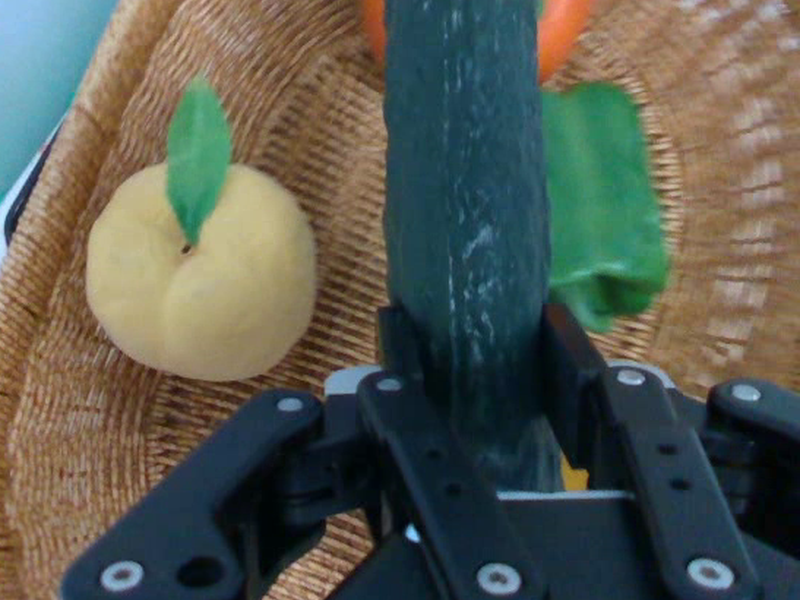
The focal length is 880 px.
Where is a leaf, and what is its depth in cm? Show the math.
Pixel: (199, 157)
Endpoints: (198, 78), (198, 242)
Apparent size = 242 - 78 = 164 px
Physical size ~ 5.4 cm
Distance = focal length * physical size / apparent size = 880 * 5.4 / 164 = 29.0 cm
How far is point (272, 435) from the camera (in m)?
0.123
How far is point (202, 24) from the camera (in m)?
0.339
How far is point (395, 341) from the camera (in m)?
0.162
